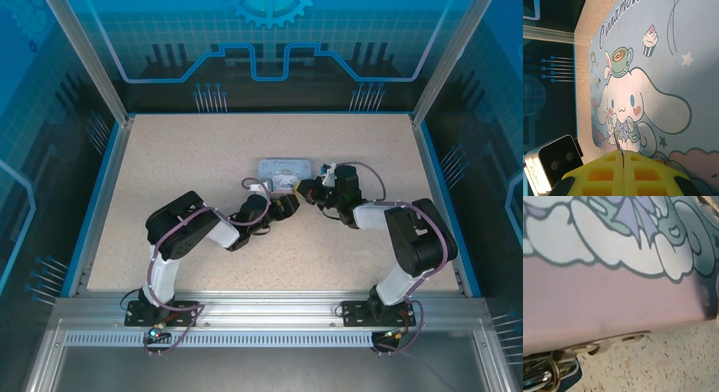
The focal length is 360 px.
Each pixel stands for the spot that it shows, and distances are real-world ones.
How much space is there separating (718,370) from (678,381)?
62 millimetres

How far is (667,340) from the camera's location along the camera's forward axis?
8.68 inches

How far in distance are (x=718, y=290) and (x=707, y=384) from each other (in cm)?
17.3

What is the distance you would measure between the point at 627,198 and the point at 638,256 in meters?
0.012

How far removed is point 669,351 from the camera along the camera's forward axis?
21.9 centimetres

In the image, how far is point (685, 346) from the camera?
0.778 feet

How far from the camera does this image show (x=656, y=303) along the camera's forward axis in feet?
0.226

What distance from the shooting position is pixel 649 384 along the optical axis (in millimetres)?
193

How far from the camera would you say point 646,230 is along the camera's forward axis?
2.81 inches

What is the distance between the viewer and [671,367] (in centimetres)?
21.7

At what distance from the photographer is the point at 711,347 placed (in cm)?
26.9

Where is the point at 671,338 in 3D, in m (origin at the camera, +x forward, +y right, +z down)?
(0.226, 0.031, 0.027)

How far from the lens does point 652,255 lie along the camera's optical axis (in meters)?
0.071

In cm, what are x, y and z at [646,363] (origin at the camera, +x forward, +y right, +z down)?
(19.5, 1.3, 3.6)

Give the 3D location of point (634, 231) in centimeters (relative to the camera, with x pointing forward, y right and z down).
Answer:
(6.8, 0.3, -1.2)
